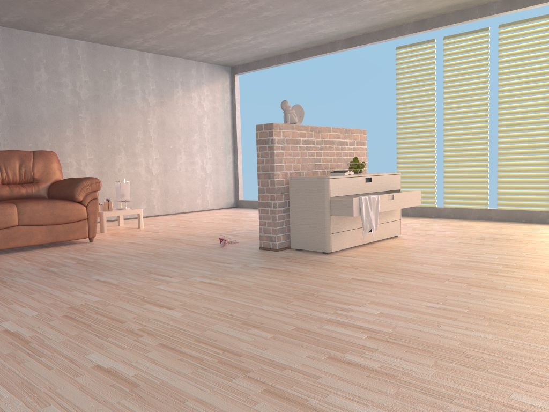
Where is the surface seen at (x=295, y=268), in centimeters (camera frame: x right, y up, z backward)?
(14, -43, -327)

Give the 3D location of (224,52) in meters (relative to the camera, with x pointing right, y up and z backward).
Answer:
(-0.76, 2.35, -7.29)

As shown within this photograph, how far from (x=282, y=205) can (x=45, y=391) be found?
2655 mm

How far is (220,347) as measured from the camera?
186 centimetres

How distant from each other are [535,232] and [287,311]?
338 cm

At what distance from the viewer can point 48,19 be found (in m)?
5.45

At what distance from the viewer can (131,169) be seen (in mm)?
6982

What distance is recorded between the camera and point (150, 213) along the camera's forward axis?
7.25 meters

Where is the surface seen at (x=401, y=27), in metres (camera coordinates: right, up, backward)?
(1.64, 2.29, -6.11)

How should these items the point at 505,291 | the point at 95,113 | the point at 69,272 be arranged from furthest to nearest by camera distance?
the point at 95,113 → the point at 69,272 → the point at 505,291

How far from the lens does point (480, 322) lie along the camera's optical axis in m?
2.05

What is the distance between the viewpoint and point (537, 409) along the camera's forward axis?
52.2 inches

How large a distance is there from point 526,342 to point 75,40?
6385 mm

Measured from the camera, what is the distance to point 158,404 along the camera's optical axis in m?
1.42

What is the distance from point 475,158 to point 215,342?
470 centimetres

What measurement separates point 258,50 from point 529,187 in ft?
13.9

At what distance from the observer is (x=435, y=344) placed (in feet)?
5.99

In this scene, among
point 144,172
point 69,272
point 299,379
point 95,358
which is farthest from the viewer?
point 144,172

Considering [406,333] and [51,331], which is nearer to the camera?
[406,333]

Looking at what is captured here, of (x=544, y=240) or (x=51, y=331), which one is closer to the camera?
(x=51, y=331)

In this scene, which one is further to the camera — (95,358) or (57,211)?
(57,211)

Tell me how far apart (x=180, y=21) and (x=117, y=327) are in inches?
178

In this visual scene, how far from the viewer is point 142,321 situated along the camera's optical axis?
7.27 ft
